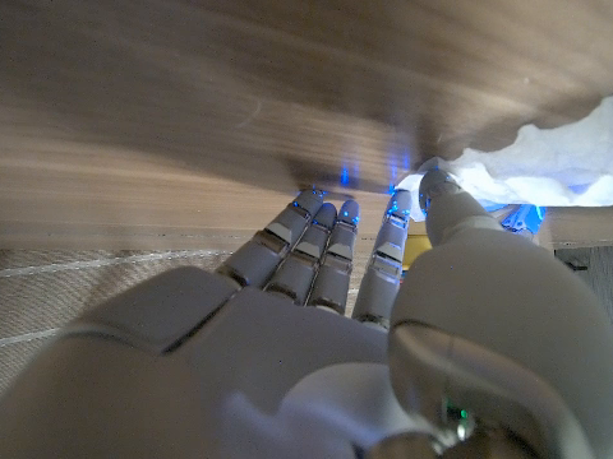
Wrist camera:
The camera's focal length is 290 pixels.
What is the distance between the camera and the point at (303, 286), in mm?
104 mm
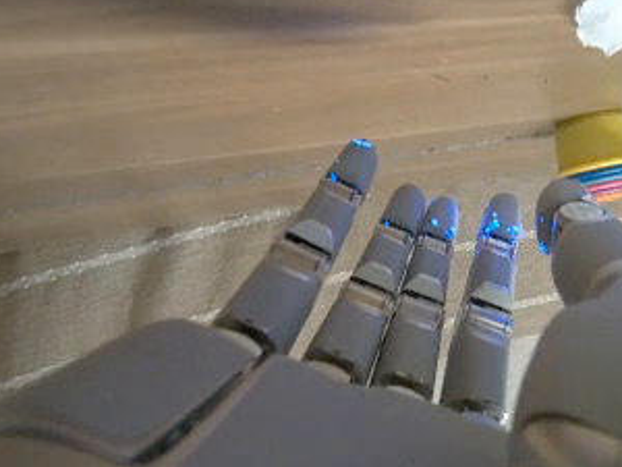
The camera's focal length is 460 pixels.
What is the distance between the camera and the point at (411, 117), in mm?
305 mm
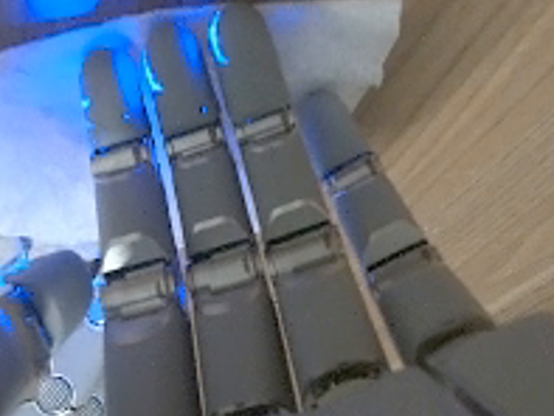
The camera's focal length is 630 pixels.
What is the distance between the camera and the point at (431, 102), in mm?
158 mm
